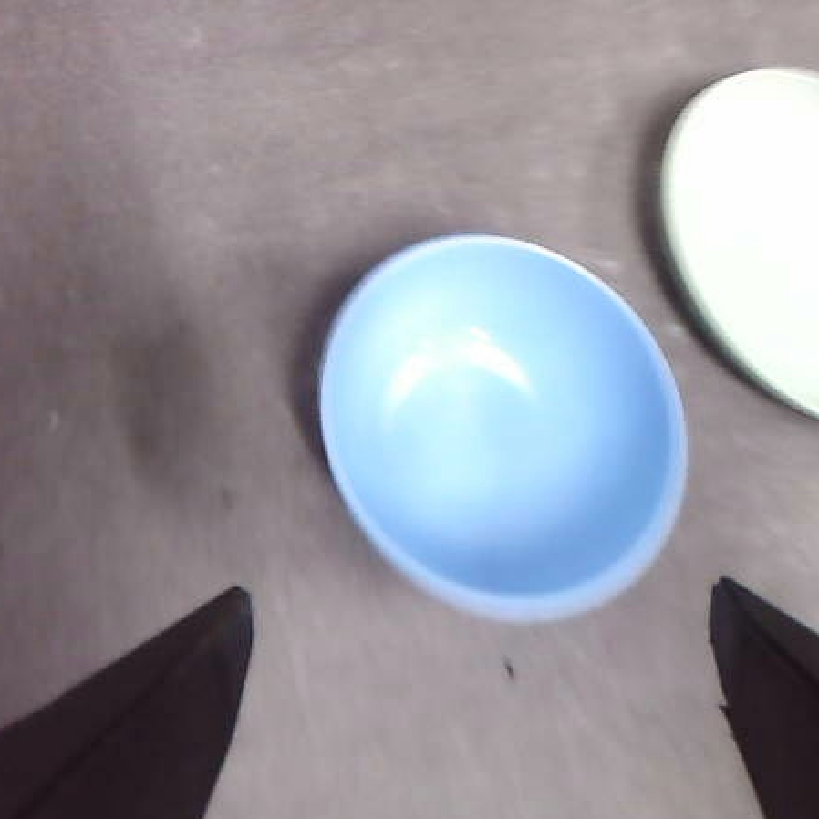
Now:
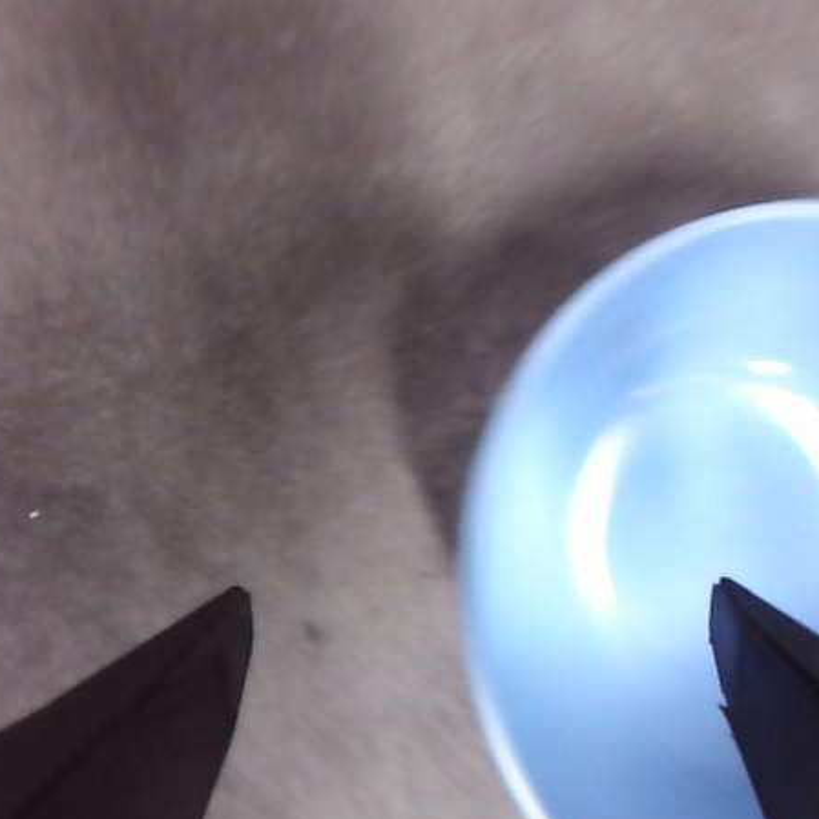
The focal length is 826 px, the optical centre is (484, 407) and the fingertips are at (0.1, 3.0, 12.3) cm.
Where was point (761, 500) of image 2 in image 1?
[487, 413]
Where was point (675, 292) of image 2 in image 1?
[425, 288]
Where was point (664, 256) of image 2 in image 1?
[414, 262]
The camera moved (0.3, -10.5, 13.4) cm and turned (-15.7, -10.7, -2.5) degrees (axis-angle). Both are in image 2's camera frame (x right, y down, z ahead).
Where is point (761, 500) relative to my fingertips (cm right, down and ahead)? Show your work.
In image 1: (487, 413)
Lens distortion: small
Corrected for the turn = (487, 413) rotated by (15.7, 10.7, 2.5) degrees = (652, 182)
Parallax in y = 182 - 500 = -318 px
Pixels from centre = 182 - 407 = -225 px
Depth = (focal length * move down - pixels from centre * move ahead) / parallax = (826 * (-10.5) - (-225) * 13.4) / (-318) = (-8673 - (-3015)) / (-318) = -5658 / (-318) = 17.8 cm
Right of the camera = (x - centre x) * depth / focal length = (761 - 484) * 17.8 / 826 = 6.0 cm
Down from the camera = (y - centre y) * depth / focal length = (500 - 407) * 17.8 / 826 = 2.0 cm
From the fingertips = (right, down, depth) - fingertips = (6.0, 2.0, 17.8) - (0.1, 3.0, 12.3) = (5.9, -1.0, 5.5) cm
Between the fingers? no
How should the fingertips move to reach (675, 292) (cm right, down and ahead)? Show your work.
In image 1: (425, 288)
Lens distortion: small
Corrected for the turn = (425, 288) rotated by (15.7, 10.7, 2.5) degrees = (593, 40)
Parallax in y = 40 - 292 = -252 px
Pixels from centre = 40 - 407 = -367 px
Depth = (focal length * move down - pixels from centre * move ahead) / parallax = (826 * (-10.5) - (-367) * 13.4) / (-252) = (-8673 - (-4917.8)) / (-252) = -3755.2 / (-252) = 14.9 cm
Right of the camera = (x - centre x) * depth / focal length = (675 - 484) * 14.9 / 826 = 3.4 cm
Down from the camera = (y - centre y) * depth / focal length = (292 - 407) * 14.9 / 826 = -2.1 cm
From the fingertips = (right, down, depth) - fingertips = (3.4, -2.1, 14.9) - (0.1, 3.0, 12.3) = (3.3, -5.1, 2.6) cm
Between the fingers? no
